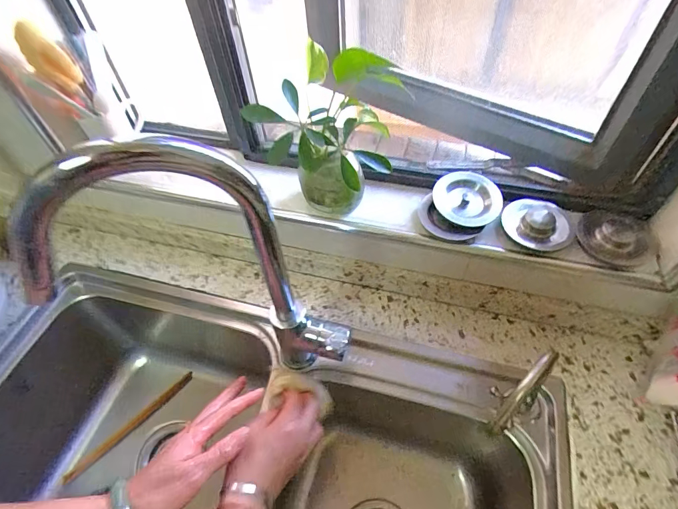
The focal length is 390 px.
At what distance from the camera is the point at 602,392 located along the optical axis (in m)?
0.476

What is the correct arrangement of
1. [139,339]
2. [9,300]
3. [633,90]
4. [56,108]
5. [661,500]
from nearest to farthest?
[661,500] < [633,90] < [56,108] < [9,300] < [139,339]

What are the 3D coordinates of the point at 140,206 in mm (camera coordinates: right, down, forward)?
(-306, -74, 604)

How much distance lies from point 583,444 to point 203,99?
2.388ft

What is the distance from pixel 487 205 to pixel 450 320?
0.165 metres

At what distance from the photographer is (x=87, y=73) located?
1.684ft

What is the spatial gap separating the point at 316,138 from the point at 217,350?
0.439 m

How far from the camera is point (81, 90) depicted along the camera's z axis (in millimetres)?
512

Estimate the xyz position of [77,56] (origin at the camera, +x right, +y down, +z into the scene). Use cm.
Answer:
(-32.8, -24.8, 49.2)

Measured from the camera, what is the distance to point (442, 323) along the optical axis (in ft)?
1.779

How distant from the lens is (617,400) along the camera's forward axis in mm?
470

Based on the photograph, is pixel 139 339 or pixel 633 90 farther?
pixel 139 339

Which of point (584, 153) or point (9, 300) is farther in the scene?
point (9, 300)

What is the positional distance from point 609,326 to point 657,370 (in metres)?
0.091

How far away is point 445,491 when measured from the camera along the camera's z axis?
0.580 metres

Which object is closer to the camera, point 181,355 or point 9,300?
point 9,300

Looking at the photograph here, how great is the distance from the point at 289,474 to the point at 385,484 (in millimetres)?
266

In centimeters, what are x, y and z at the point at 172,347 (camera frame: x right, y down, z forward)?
(-30.7, 17.1, 72.3)

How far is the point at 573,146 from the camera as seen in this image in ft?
1.755

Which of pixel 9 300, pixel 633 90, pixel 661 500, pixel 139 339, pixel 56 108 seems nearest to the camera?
pixel 661 500

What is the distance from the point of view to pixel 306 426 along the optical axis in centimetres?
43.6

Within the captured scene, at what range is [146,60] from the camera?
2.381 feet

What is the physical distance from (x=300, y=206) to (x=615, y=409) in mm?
459
